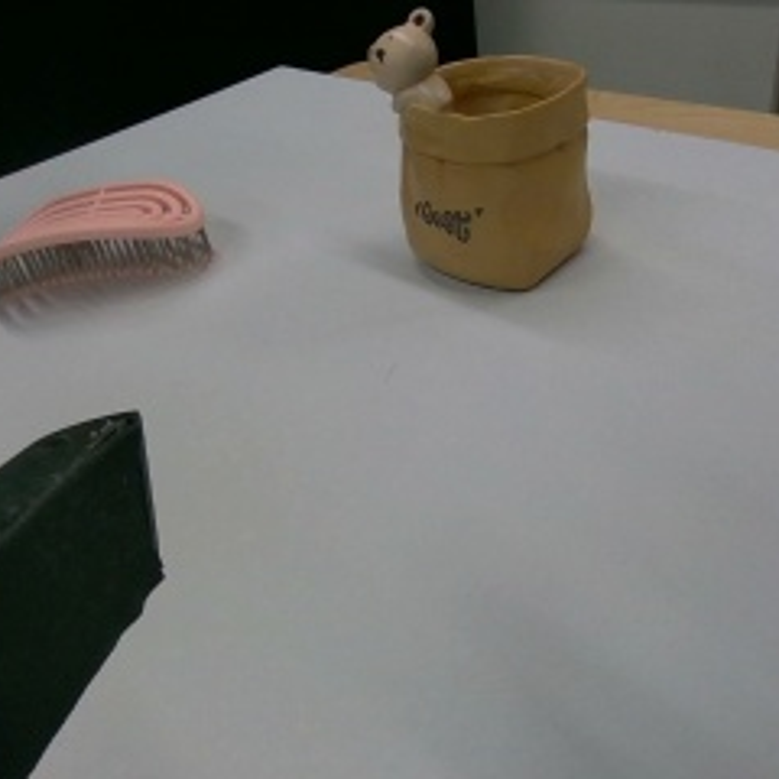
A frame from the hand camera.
Prompt: I need to know which of the pouch at (x=491, y=173) and the brush at (x=69, y=235) is farther from the camera.
Response: The brush

Prompt: Give me the width of the pouch at (x=491, y=173), please.
Response: 3.0 inches

